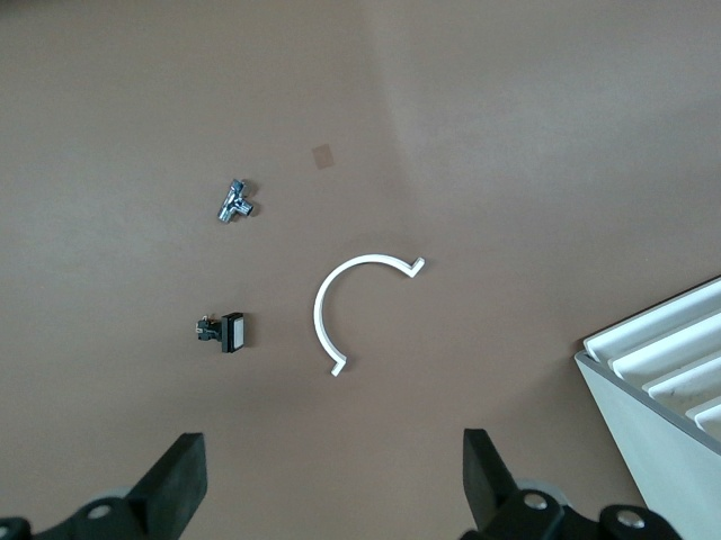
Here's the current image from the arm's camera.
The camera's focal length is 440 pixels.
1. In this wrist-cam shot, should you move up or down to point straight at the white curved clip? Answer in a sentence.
That's a move up.
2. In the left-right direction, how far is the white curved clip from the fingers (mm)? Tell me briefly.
From here, 37 mm to the right.
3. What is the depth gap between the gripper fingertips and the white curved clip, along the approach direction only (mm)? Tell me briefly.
Still 429 mm.
